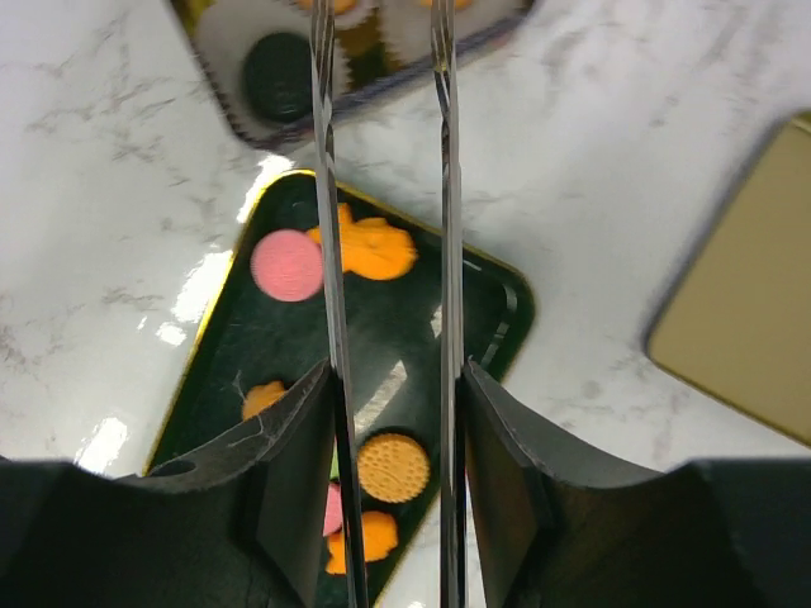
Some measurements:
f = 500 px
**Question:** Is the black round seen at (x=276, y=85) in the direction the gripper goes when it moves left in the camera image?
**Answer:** yes

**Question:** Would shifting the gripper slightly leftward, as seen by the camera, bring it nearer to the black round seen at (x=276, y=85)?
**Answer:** yes

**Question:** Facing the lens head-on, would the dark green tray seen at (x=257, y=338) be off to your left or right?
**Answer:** right

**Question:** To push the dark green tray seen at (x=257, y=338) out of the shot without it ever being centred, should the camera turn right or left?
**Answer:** right

